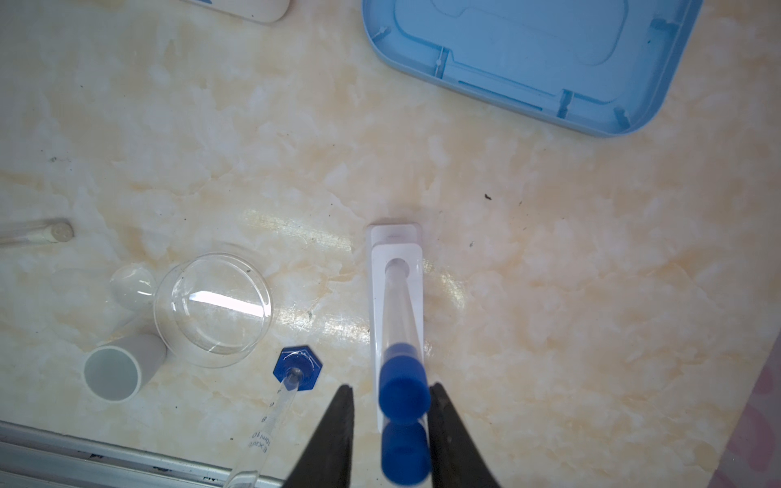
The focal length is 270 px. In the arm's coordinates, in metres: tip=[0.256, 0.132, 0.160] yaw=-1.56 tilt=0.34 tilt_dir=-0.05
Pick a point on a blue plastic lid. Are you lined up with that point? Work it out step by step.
Blue plastic lid: at (405, 397)
Where the gripper would land: (384, 401)
Gap right in the picture ≈ 0.005 m
Gap up in the picture ≈ 0.013 m
Picture right, in the arm's axes = (cos(yaw), sin(yaw)) = (cos(-1.56), sin(-1.56)) = (0.011, -1.000)
Picture up, in the arm's axes = (-sin(yaw), cos(yaw)) = (1.000, 0.011)
Move = gap right × picture right + gap up × picture up = 0.005 × (0.011, -1.000) + 0.013 × (1.000, 0.011) = (0.013, -0.005) m
Goal = tip + move = (0.256, 0.132) + (0.013, -0.005) = (0.269, 0.127) m
Distance to move = √(0.013² + (-0.005)²) = 0.014 m
Lined up (within 0.02 m)? 0.014 < 0.02, so yes
